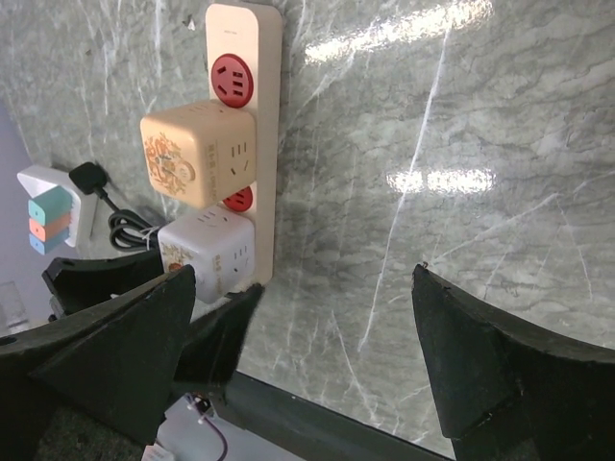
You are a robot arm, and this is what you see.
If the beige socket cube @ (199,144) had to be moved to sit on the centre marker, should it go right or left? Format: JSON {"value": "right"}
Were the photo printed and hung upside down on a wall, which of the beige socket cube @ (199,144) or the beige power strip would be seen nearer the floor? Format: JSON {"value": "the beige power strip"}
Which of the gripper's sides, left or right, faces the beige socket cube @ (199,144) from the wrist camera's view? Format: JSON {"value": "left"}
